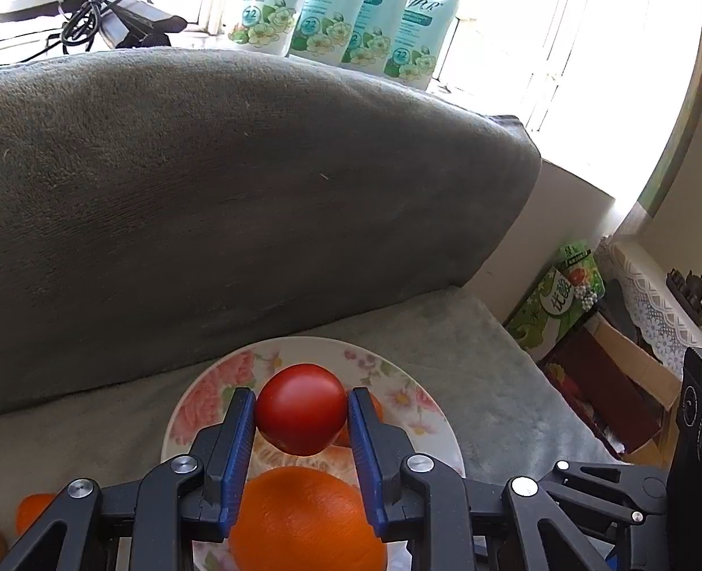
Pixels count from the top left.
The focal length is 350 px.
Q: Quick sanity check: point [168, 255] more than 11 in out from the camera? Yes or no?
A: No
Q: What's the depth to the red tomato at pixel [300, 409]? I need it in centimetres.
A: 10.5 cm
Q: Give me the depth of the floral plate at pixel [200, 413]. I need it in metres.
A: 0.174 m
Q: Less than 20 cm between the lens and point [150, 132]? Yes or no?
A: Yes
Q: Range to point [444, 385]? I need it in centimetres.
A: 28.4 cm
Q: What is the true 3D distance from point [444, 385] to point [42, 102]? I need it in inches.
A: 12.6 in
